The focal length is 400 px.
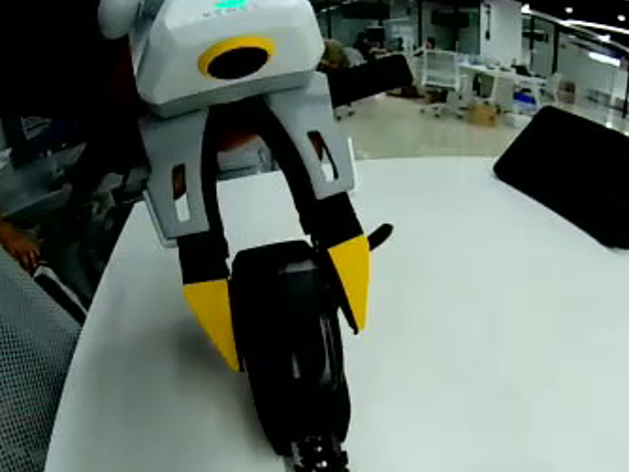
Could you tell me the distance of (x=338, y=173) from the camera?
7.44 inches

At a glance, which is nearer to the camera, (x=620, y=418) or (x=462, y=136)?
(x=620, y=418)

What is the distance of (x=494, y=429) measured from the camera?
17.4cm

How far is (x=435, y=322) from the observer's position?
249 millimetres

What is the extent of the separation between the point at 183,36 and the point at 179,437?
18.8 cm

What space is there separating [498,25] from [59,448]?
5.645 m

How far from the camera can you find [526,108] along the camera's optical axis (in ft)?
12.515

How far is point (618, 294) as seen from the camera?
0.268 m

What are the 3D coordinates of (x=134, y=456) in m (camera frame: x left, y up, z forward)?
(0.099, -0.112, 0.173)

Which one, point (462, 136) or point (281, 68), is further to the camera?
point (462, 136)

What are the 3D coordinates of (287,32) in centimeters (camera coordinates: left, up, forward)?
(1.0, 7.5, 13.1)

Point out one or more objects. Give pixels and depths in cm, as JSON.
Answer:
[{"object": "black tape measure", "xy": [290, 356], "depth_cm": 16.1}]

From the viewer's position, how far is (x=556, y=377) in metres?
0.200

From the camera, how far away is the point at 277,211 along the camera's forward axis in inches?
18.07

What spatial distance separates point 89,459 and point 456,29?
5.883m

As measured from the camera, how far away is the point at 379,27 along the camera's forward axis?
502.5 cm

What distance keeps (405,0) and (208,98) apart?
5.847 meters
